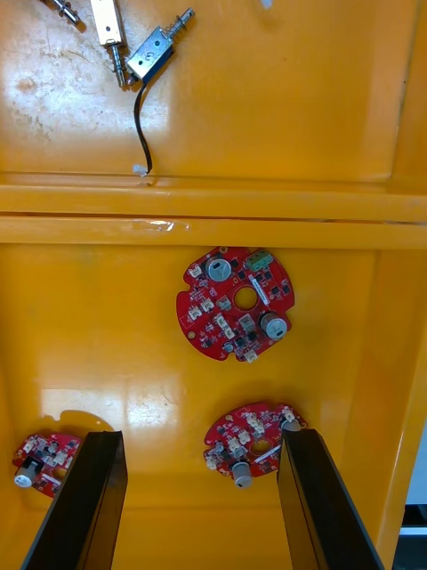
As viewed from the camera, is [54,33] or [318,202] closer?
[318,202]

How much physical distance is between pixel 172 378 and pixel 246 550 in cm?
17.2

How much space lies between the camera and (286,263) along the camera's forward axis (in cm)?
26.8

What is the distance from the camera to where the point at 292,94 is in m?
0.235

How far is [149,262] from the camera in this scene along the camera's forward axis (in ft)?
0.865

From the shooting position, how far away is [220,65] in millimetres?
228

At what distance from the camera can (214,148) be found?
0.243m

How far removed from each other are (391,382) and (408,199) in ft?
0.438

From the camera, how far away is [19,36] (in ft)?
0.722

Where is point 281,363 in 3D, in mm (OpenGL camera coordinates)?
(64, -73, -293)

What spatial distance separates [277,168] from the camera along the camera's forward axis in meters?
0.248

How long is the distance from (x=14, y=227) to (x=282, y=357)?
21.8cm

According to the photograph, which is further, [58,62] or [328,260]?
[328,260]

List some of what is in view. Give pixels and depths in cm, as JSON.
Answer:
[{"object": "bin", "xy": [89, 338], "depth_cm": 28.1}]

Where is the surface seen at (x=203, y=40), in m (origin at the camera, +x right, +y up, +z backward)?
(-0.001, 0.152, -0.224)

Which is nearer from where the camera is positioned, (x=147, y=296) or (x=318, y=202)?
(x=318, y=202)

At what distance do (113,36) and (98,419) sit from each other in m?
0.289

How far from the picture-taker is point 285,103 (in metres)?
0.236
